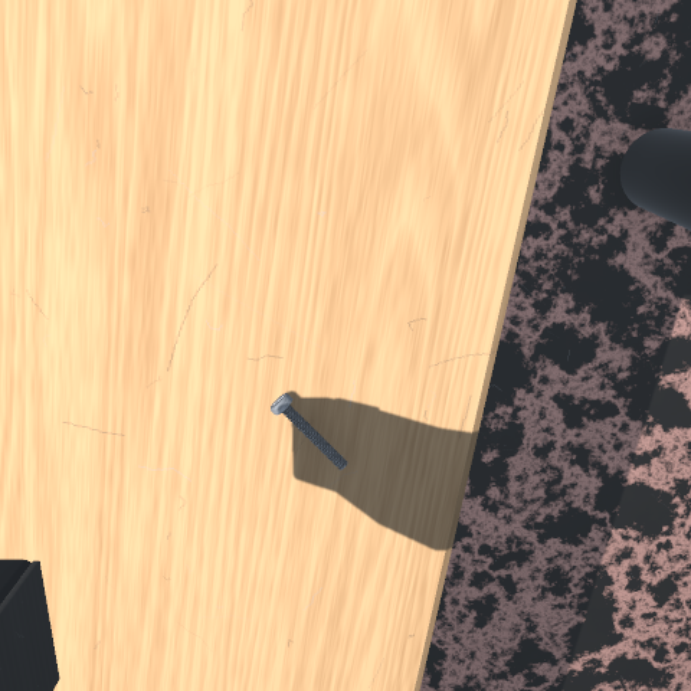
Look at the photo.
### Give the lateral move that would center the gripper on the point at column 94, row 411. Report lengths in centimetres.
For the point at column 94, row 411: 7.1 centimetres to the left.

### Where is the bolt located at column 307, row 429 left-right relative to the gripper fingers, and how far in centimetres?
1.8 centimetres to the left.

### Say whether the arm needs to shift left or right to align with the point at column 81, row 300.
Left.

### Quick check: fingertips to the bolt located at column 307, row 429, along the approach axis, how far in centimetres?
7.5 centimetres or so.

